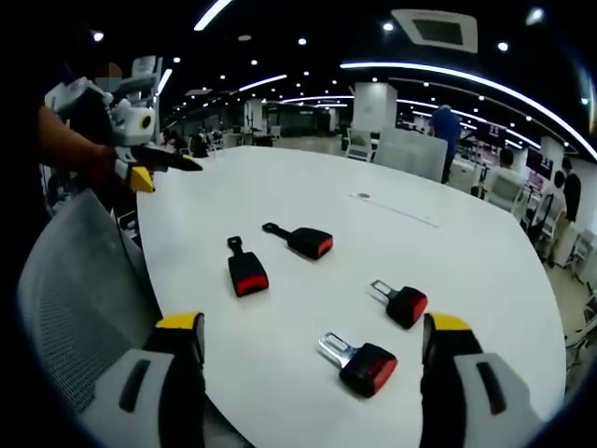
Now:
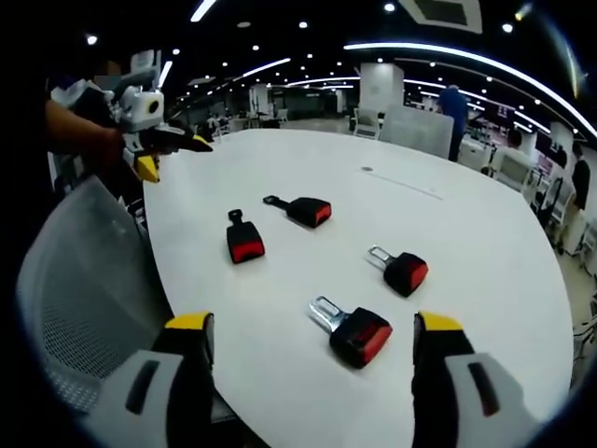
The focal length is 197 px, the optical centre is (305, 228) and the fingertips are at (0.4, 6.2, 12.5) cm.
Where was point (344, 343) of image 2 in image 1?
[354, 377]
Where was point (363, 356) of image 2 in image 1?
[372, 387]
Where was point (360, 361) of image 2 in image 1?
[369, 392]
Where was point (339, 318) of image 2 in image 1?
[347, 353]
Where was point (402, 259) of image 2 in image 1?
[404, 293]
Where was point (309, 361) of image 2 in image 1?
[320, 393]
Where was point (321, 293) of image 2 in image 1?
[329, 329]
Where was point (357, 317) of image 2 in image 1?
[365, 352]
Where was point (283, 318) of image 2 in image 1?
[292, 354]
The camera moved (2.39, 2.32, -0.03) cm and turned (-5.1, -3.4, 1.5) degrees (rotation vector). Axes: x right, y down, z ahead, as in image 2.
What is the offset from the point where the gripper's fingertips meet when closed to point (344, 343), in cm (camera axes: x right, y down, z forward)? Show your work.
In image 1: (354, 377)
Lens distortion: too large to triangulate
Estimated depth ~ 14.9 cm
Right of the camera ~ 3.4 cm
Down from the camera ~ 10.0 cm
Offset = (right, down, depth) - fingertips = (3.4, 10.0, 14.9) - (0.4, 6.2, 12.5) = (3.0, 3.8, 2.4) cm
Would closing now pinch that exact spot? no
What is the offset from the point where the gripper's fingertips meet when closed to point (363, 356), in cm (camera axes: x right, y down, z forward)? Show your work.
In image 1: (372, 387)
Lens distortion: too large to triangulate
Estimated depth ~ 13.6 cm
Right of the camera ~ 4.9 cm
Down from the camera ~ 10.7 cm
Offset = (right, down, depth) - fingertips = (4.9, 10.7, 13.6) - (0.4, 6.2, 12.5) = (4.5, 4.5, 1.1) cm
Would closing now pinch that exact spot? no
